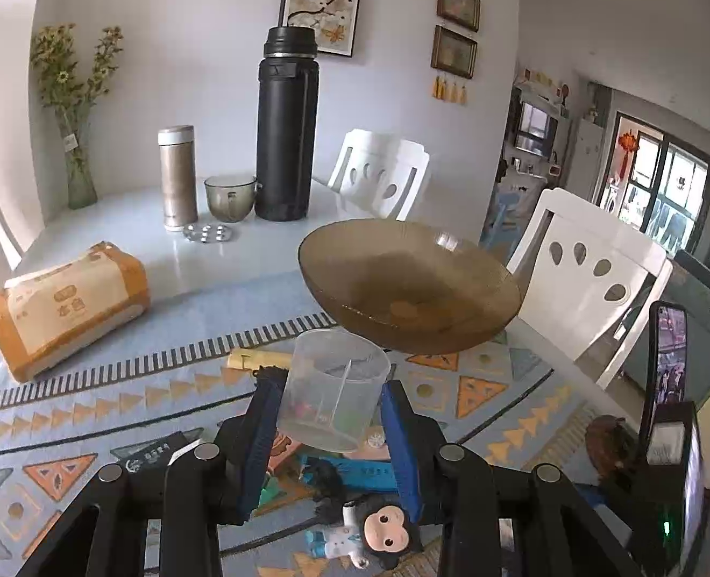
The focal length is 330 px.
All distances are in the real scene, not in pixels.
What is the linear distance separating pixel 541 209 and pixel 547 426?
58.6cm

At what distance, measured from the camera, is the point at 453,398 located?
306 mm

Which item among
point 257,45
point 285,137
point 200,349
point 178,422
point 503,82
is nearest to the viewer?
point 178,422

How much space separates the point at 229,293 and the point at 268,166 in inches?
11.69

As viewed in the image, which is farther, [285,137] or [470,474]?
[285,137]

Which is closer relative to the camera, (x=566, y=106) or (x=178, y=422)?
(x=178, y=422)

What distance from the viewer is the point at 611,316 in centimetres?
54.7

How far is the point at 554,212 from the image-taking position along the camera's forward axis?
666mm

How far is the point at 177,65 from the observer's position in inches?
26.50

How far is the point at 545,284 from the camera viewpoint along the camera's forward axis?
2.246 ft

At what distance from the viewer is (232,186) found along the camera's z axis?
562 millimetres

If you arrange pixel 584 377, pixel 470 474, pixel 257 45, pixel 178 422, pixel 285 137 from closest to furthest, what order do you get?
pixel 470 474 → pixel 178 422 → pixel 584 377 → pixel 285 137 → pixel 257 45

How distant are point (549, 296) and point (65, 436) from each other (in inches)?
34.15

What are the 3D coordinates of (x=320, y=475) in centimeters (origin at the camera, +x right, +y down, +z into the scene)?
(-2.1, 12.5, 19.7)

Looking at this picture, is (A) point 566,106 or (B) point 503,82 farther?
(A) point 566,106

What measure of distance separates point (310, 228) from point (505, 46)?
1.49 m

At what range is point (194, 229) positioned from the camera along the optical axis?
0.56 meters

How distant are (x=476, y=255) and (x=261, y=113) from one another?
1.480 feet

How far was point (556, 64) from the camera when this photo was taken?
3.14 m

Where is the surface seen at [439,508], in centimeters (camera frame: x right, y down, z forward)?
(2.1, 5.2, 6.4)

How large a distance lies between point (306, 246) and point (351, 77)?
0.90m

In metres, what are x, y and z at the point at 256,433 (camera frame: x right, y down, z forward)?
(-0.027, 0.041, 0.084)

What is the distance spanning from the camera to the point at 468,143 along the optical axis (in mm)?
1401
